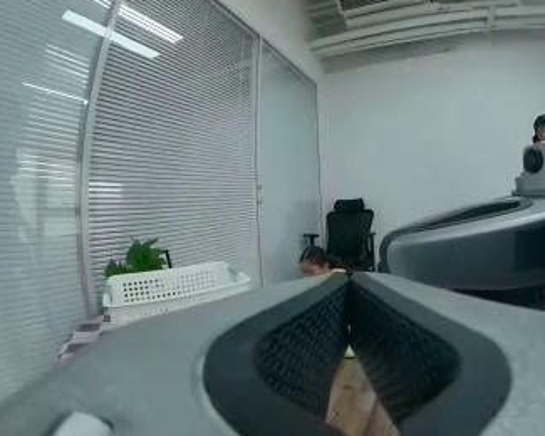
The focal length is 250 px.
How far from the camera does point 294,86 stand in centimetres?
221.2

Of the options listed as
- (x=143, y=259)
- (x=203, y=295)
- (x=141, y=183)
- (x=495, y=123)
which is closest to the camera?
(x=203, y=295)

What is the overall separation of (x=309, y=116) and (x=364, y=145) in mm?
690

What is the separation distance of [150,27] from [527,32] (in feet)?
11.839

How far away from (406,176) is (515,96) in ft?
5.009

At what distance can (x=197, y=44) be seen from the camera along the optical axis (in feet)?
4.337

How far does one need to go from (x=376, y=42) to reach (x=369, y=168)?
1.419m

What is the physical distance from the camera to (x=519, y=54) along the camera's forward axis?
1.470m

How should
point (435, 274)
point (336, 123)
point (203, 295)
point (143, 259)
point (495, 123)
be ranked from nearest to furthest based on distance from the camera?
point (435, 274)
point (203, 295)
point (143, 259)
point (495, 123)
point (336, 123)

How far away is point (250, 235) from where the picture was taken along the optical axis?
6.012ft

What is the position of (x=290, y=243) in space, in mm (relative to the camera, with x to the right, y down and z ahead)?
(152, 224, 2240)

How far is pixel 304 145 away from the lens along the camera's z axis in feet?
7.914

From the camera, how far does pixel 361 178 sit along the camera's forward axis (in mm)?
2593

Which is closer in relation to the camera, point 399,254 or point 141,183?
point 399,254

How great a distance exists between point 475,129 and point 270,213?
86.15 inches

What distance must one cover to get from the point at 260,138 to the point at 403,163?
152.0 centimetres

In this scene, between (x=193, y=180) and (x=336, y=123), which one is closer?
(x=193, y=180)

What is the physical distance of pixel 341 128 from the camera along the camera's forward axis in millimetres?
2660

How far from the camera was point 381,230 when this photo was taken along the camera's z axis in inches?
99.89

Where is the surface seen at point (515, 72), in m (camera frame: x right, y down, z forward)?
(2.506, -1.428, 1.541)

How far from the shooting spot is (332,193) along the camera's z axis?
276.9 cm

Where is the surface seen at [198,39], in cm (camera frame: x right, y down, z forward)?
(-51.1, -102.4, 132.1)

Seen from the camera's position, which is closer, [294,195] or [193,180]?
[193,180]
